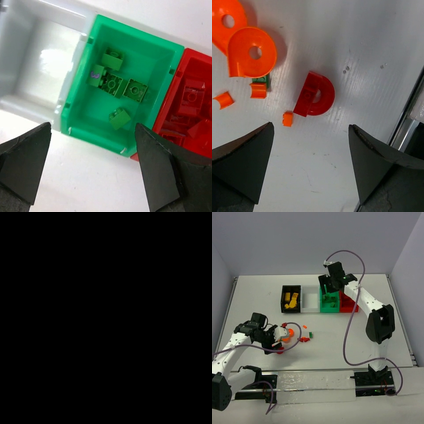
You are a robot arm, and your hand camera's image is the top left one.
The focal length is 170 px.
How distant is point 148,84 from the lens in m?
0.290

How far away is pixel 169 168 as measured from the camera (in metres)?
0.077

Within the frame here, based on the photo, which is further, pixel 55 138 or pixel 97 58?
pixel 55 138

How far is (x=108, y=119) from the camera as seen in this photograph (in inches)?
12.20

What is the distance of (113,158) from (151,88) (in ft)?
0.484

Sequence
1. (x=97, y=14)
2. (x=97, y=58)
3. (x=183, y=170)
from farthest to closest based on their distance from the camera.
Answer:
(x=97, y=58)
(x=97, y=14)
(x=183, y=170)

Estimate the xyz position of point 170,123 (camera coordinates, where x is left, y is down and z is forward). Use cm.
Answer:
(-10.7, 3.0, 29.2)

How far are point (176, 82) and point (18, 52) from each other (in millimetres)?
246

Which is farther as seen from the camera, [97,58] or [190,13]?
[190,13]

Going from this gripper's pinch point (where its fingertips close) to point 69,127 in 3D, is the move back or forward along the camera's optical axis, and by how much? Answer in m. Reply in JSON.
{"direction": "forward", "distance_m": 0.118}

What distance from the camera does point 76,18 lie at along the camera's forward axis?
23.0 centimetres

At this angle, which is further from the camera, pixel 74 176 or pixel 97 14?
pixel 74 176

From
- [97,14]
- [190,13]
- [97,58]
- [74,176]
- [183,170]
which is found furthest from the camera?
[74,176]

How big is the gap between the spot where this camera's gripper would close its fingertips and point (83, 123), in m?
0.150

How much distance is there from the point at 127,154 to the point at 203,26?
24.8 cm

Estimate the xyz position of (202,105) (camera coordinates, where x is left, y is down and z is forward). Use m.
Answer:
(-0.152, -0.001, 0.280)

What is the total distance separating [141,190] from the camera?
12.96 inches

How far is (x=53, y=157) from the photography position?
323 millimetres

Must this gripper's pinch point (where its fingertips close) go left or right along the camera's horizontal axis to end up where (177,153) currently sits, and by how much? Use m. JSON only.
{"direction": "right", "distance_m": 0.046}

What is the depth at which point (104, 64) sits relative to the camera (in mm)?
269

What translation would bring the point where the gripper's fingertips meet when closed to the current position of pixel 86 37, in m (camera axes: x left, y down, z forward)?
(0.013, -0.106, 0.072)

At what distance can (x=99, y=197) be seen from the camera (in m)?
0.332

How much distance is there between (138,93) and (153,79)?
3.3 centimetres

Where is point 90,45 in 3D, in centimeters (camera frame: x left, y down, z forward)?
(2.0, -7.8, 22.1)

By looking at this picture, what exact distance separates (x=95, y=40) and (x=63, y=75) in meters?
0.107

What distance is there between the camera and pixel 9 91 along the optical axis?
292mm

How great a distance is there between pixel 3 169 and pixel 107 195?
29.6cm
